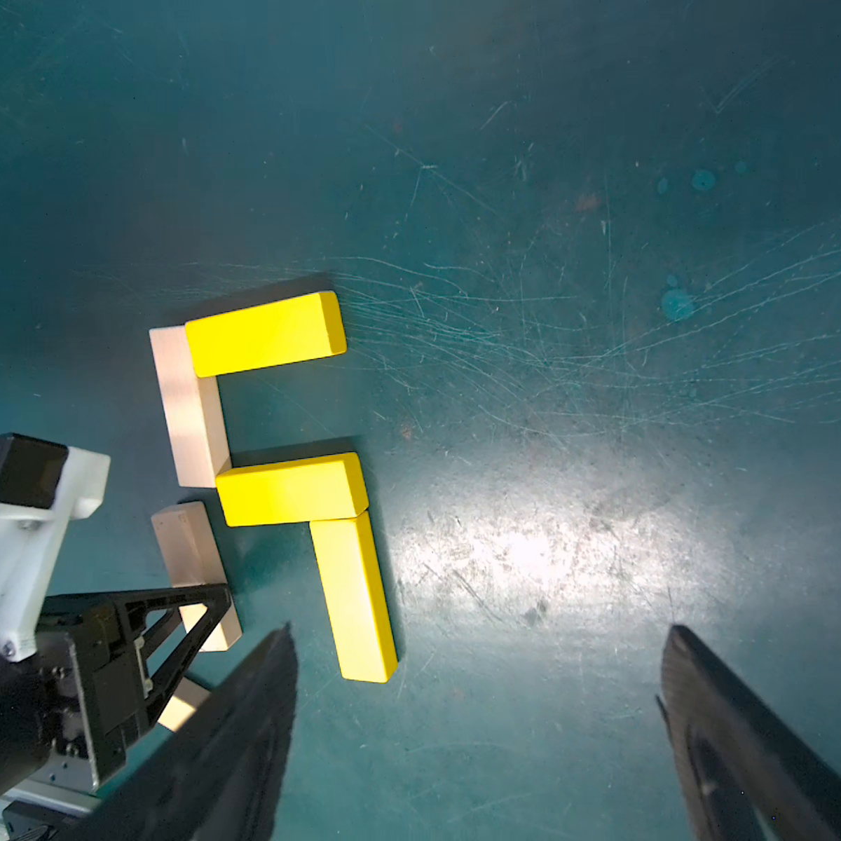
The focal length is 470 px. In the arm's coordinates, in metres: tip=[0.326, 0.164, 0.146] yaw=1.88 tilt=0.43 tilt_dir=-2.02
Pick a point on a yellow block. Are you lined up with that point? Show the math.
Yellow block: pixel (284, 331)
Where the gripper would land: (559, 474)
Gap right in the image ~ -0.137 m
Gap up in the image ~ 0.062 m
Image right, in the arm's axes = (cos(yaw), sin(yaw)) = (cos(1.88), sin(1.88)) = (-0.304, 0.953)
Image up, in the arm's axes = (-sin(yaw), cos(yaw)) = (-0.953, -0.304)
Move = gap right * image right + gap up * image up = -0.137 * (-0.304, 0.953) + 0.062 * (-0.953, -0.304) = (-0.017, -0.149) m
Target = tip + move = (0.326, 0.164) + (-0.017, -0.149) = (0.309, 0.015) m
Length of the move = sqrt((-0.017)**2 + (-0.149)**2) = 0.150 m
Lined up (within 0.02 m)? 0.150 >= 0.02, so no
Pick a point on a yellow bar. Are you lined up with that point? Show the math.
Yellow bar: pixel (312, 488)
Where the gripper would land: (559, 474)
Gap right in the image ~ -0.126 m
Gap up in the image ~ -0.015 m
Image right, in the arm's axes = (cos(yaw), sin(yaw)) = (cos(1.88), sin(1.88)) = (-0.304, 0.953)
Image up, in the arm's axes = (-sin(yaw), cos(yaw)) = (-0.953, -0.304)
Move = gap right * image right + gap up * image up = -0.126 * (-0.304, 0.953) + (-0.015) * (-0.953, -0.304) = (0.053, -0.116) m
Target = tip + move = (0.326, 0.164) + (0.053, -0.116) = (0.379, 0.048) m
Length of the move = sqrt(0.053**2 + (-0.116)**2) = 0.128 m
Lined up (within 0.02 m)? 0.128 >= 0.02, so no
